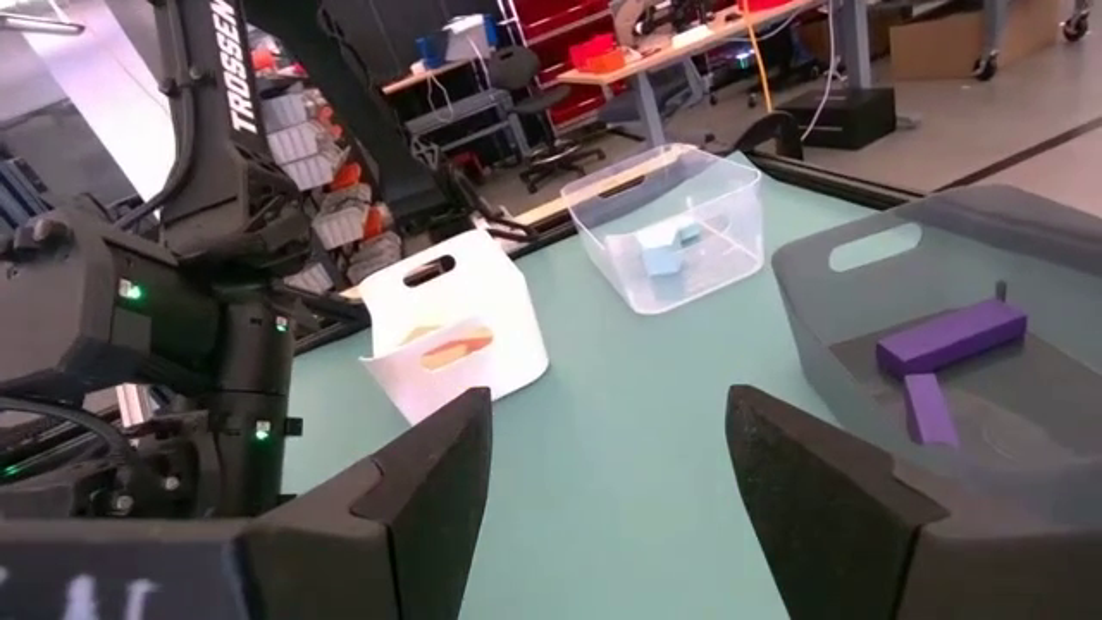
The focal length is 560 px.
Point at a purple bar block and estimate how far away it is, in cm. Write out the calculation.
Location: (954, 336)
Edges: (943, 316), (959, 360)
Span in the image = √((959 − 943)² + (360 − 316)²) = 47 px
True span ≈ 2.7 cm
Distance = focal length × true span / span in the image = 560 × 2.7 / 47 = 32.2 cm
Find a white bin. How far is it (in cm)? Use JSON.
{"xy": [510, 359], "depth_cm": 42.7}
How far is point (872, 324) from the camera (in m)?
0.355
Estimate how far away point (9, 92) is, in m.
3.721
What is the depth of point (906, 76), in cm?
314.0
